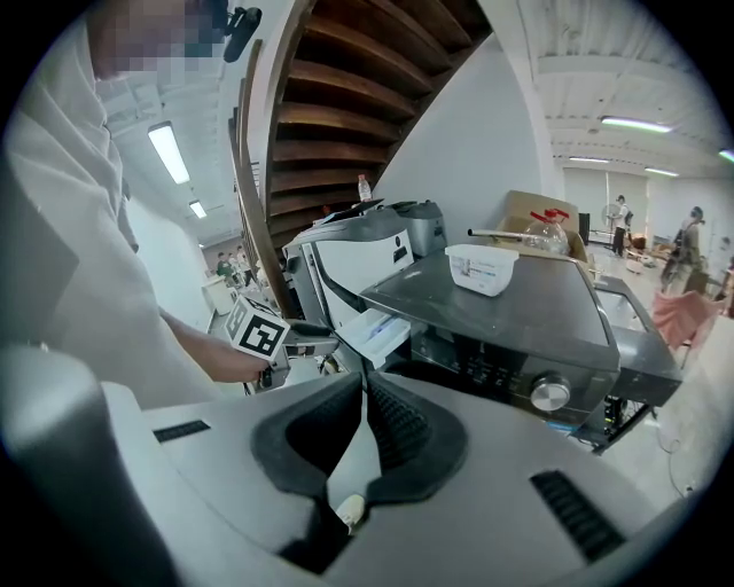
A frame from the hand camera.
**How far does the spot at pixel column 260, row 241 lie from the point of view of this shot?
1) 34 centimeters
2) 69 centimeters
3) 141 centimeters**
3

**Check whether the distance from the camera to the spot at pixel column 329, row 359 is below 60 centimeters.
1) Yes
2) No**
2

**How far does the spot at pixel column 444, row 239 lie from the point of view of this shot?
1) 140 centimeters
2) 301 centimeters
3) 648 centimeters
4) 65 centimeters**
1

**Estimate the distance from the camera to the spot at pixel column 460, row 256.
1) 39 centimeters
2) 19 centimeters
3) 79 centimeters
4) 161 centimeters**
1

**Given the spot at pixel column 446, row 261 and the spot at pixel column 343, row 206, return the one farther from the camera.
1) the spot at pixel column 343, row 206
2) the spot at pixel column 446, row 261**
1

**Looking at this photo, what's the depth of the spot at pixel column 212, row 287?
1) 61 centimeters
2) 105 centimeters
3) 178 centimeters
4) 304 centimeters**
4

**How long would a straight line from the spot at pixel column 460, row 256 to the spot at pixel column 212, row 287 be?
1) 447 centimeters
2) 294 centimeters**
1

